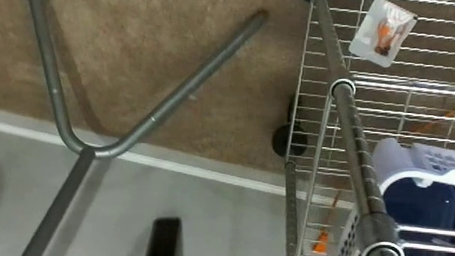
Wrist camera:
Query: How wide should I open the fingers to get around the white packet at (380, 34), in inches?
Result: 3.5 in
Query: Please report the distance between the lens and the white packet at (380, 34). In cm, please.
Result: 108.5 cm
